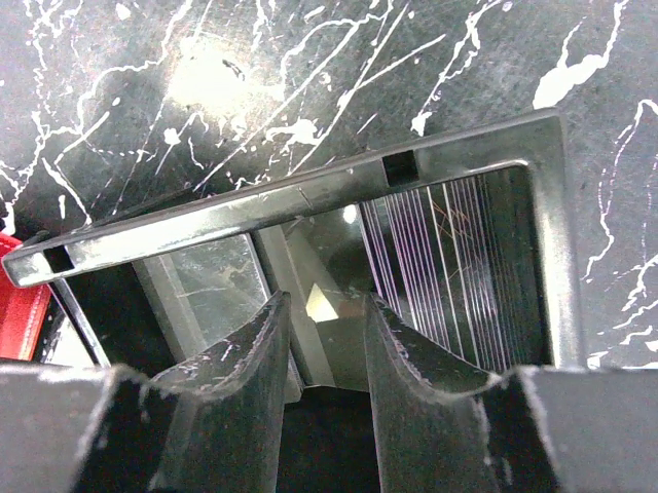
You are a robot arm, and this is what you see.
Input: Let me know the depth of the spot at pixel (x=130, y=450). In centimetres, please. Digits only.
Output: 3.8
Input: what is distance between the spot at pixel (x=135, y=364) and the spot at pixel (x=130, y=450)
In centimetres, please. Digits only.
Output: 16.3
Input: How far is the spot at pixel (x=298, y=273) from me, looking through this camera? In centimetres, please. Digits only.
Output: 18.1
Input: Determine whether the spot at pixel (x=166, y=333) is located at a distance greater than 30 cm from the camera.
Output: No
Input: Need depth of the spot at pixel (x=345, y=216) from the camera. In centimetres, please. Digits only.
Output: 16.9
